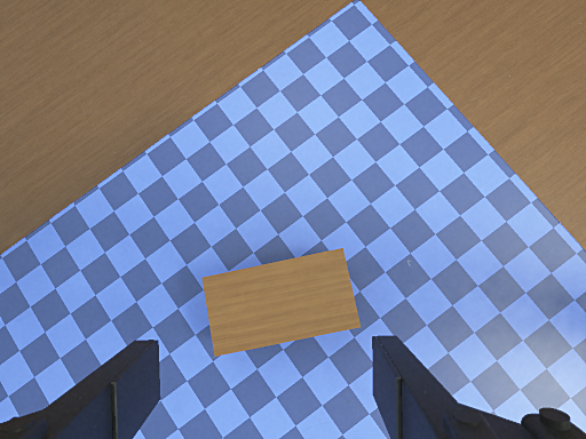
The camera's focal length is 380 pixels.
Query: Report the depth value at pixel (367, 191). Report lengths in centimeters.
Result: 35.3 cm.
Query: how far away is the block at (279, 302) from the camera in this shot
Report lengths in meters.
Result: Depth: 0.288 m.
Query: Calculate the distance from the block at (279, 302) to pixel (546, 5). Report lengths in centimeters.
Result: About 127.9 cm, straight-line.
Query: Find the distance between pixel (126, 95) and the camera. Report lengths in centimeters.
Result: I'd estimate 112.8 cm.
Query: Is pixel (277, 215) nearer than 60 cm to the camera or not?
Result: yep
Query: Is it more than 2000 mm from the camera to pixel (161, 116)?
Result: nope
